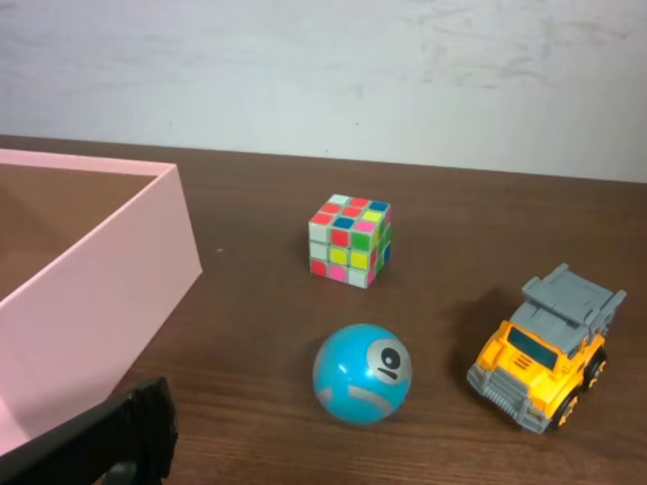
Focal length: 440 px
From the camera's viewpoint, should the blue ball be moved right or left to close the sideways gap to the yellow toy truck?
Right
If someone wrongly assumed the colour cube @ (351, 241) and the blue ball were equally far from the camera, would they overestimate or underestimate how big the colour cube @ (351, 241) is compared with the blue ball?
Underestimate
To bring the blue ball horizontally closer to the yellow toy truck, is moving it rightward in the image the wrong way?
No
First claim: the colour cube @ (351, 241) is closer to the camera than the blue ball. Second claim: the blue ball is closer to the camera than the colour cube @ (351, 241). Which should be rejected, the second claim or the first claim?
The first claim
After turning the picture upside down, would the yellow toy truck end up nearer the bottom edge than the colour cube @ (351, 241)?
No
